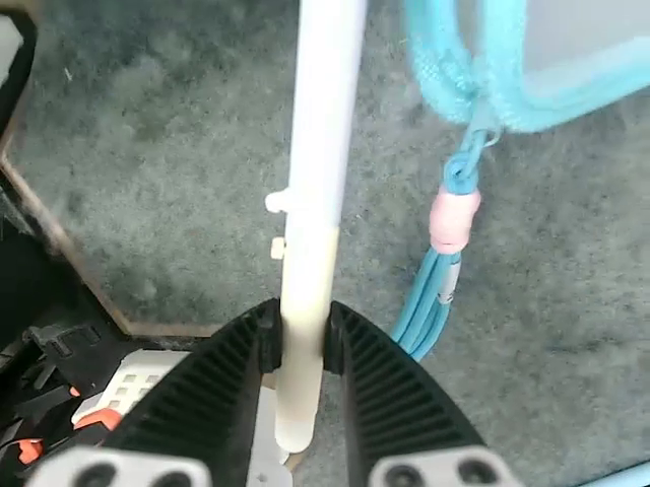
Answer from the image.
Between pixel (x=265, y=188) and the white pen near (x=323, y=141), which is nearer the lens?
white pen near (x=323, y=141)
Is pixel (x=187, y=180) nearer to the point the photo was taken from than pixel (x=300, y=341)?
no
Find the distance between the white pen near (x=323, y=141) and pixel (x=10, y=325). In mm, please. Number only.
174
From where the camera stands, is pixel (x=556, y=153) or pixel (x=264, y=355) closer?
pixel (x=264, y=355)
